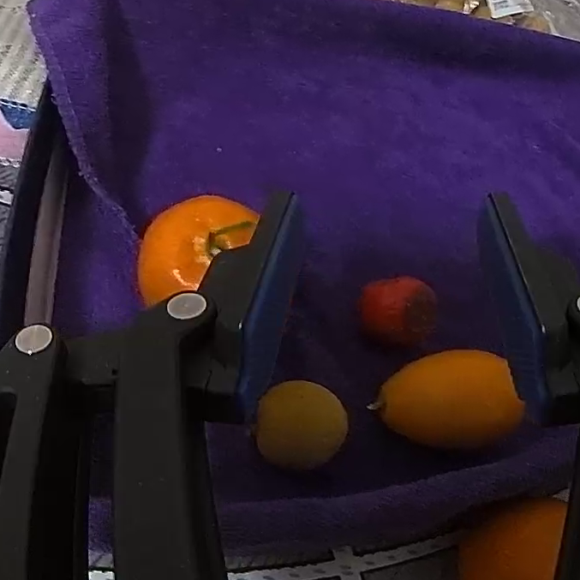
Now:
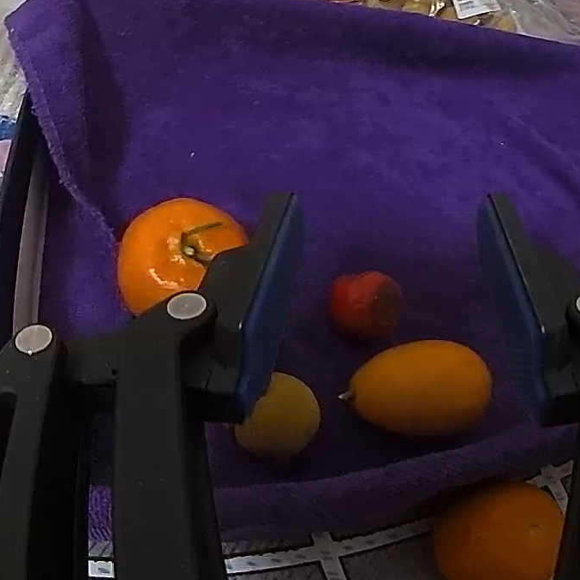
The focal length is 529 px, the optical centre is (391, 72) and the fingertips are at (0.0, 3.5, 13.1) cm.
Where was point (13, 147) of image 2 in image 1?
[30, 136]
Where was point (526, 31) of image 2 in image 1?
[560, 32]
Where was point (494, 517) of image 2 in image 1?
[524, 534]
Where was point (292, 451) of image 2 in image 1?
[315, 462]
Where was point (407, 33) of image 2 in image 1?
[440, 31]
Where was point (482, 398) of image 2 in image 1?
[513, 410]
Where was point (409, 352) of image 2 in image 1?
[441, 361]
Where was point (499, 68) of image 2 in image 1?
[531, 69]
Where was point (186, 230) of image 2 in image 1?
[213, 229]
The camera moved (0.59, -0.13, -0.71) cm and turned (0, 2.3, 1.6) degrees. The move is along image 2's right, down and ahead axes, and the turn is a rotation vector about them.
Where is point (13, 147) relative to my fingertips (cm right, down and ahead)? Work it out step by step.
Match in image 1: (30, 136)
Lens distortion: too large to triangulate
Estimated depth ~ 12.9 cm
Right of the camera ~ -11.5 cm
Down from the camera ~ 2.3 cm
Offset = (right, down, depth) - fingertips = (-11.5, 2.3, 12.9) - (0.0, 3.5, 13.1) = (-11.5, -1.2, -0.2) cm
Is that point where the fingertips would close? no
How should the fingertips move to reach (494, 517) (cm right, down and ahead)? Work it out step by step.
Match in image 1: (524, 534)
Lens distortion: too large to triangulate
Estimated depth ~ 10.5 cm
Right of the camera ~ 2.8 cm
Down from the camera ~ 12.3 cm
Offset = (right, down, depth) - fingertips = (2.8, 12.3, 10.5) - (0.0, 3.5, 13.1) = (2.8, 8.8, -2.6) cm
Is that point where the fingertips would close? no
